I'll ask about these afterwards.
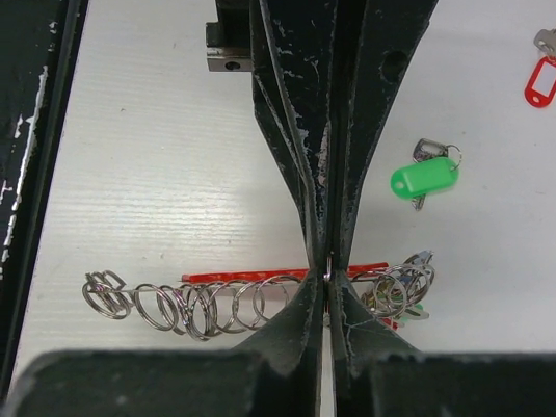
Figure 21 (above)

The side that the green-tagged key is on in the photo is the right.
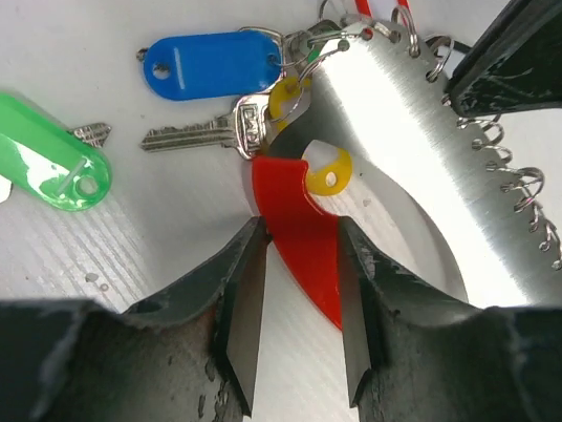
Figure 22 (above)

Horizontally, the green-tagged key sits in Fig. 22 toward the left.
